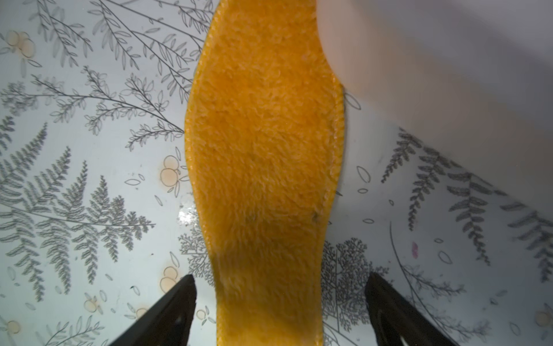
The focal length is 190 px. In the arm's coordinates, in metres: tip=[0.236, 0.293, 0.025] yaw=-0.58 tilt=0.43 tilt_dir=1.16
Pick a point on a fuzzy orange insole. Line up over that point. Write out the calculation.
Fuzzy orange insole: at (263, 123)
Where the gripper would land: (280, 284)
Gap right in the image: about -0.009 m
Gap up in the image: about 0.074 m
Image right, in the arm's axes = (cos(yaw), sin(yaw)) = (cos(-0.58), sin(-0.58)) = (0.836, -0.548)
Image up, in the arm's axes = (-sin(yaw), cos(yaw)) = (0.548, 0.836)
Move = gap right * image right + gap up * image up = -0.009 * (0.836, -0.548) + 0.074 * (0.548, 0.836) = (0.033, 0.067) m
New position = tip + move = (0.236, 0.293) + (0.033, 0.067) = (0.269, 0.360) m
Distance to move = sqrt(0.033^2 + 0.067^2) = 0.075 m
Already lined up (within 0.02 m)? 0.075 >= 0.02, so no
